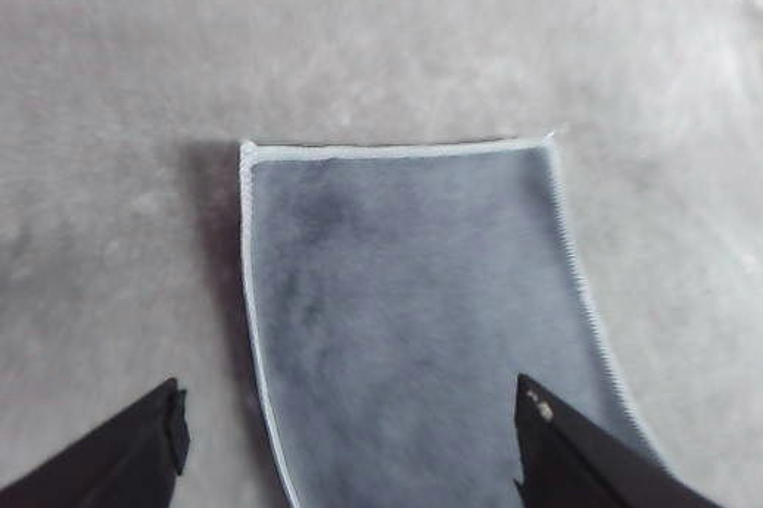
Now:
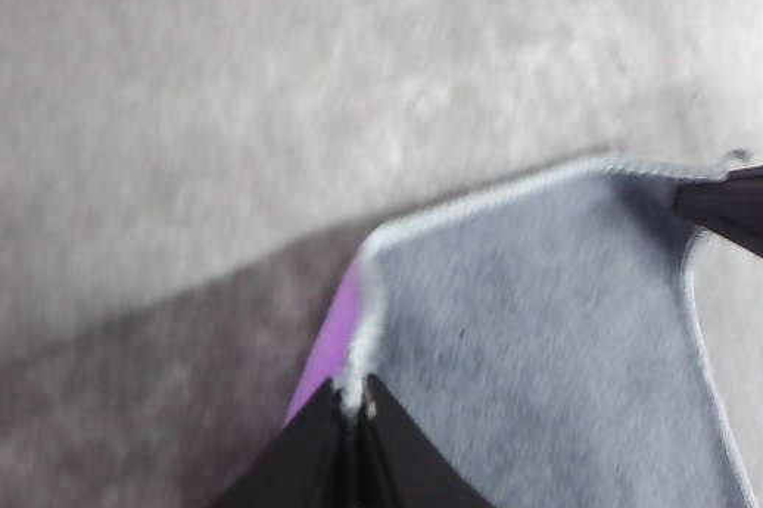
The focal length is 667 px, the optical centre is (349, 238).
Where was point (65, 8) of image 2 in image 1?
[178, 29]
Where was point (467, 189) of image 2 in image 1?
[393, 145]
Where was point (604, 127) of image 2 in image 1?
[501, 129]
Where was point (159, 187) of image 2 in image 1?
[216, 110]
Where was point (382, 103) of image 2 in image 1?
[339, 93]
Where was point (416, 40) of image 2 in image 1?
[362, 64]
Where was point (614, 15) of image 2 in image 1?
[515, 67]
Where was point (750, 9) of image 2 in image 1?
[653, 77]
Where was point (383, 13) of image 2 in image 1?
[342, 48]
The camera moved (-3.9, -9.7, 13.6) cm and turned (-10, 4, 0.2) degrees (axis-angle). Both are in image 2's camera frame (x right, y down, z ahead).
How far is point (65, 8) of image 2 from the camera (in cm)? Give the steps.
Match in image 1: (178, 29)
Lens distortion: small
Without the rotation = (178, 29) rotated by (10, -4, -0.2) degrees = (111, -113)
Parallax in y = -113 - 8 = -121 px
Pixels from centre = -113 - 238 = -351 px
Depth = (focal length × move down - pixels from centre × move ahead) / parallax = (667 × (-9.7) - (-351) × 13.6) / (-121) = (-6469.9 - (-4773.6)) / (-121) = -1696.3 / (-121) = 14.0 cm
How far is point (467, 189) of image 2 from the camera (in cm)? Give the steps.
Match in image 1: (393, 145)
Lens distortion: small
Without the rotation = (393, 145) rotated by (10, -4, -0.2) degrees = (347, 22)
Parallax in y = 22 - 189 = -167 px
Pixels from centre = 22 - 238 = -216 px
Depth = (focal length × move down - pixels from centre × move ahead) / parallax = (667 × (-9.7) - (-216) × 13.6) / (-167) = (-6469.9 - (-2937.6)) / (-167) = -3532.3 / (-167) = 21.2 cm
